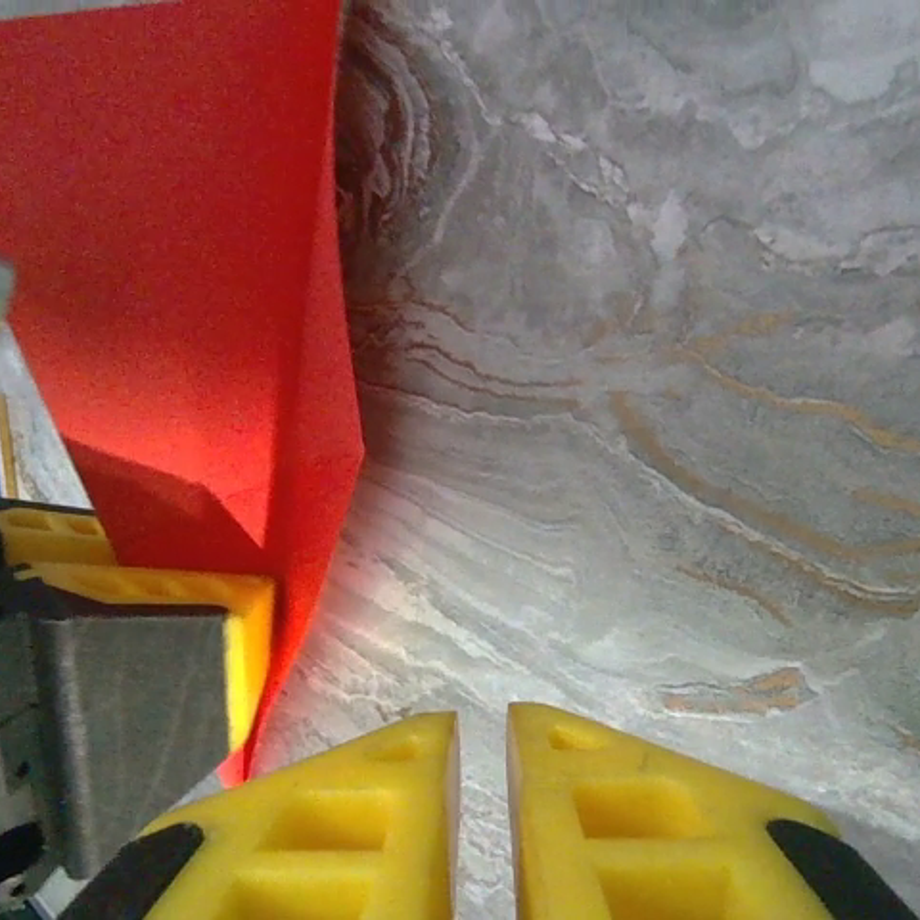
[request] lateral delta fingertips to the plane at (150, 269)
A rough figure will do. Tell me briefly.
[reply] It's 67 mm to the left.
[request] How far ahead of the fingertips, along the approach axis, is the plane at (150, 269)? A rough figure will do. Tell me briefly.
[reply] Roughly 84 mm ahead of the tips.
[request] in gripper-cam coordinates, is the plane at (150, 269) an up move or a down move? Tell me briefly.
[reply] I'd say up.
